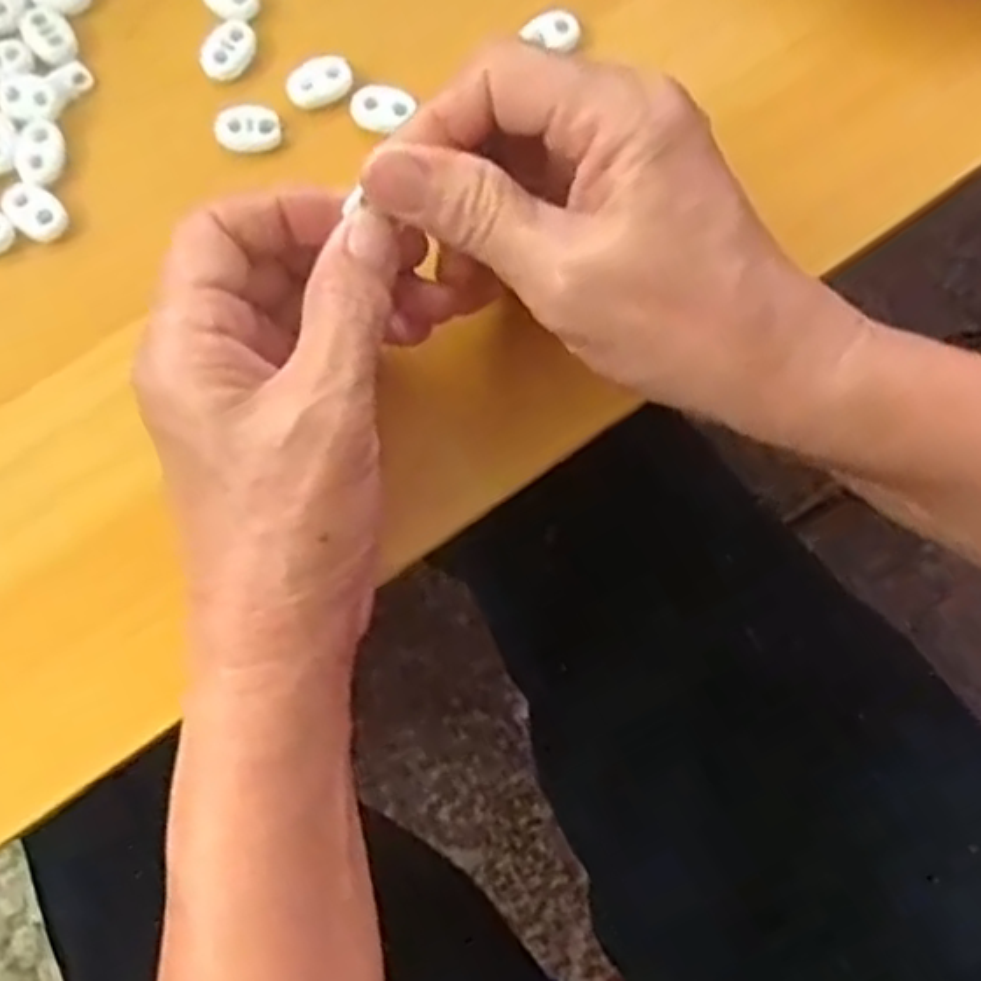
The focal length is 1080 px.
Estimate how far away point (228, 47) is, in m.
0.368
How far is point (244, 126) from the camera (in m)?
0.357
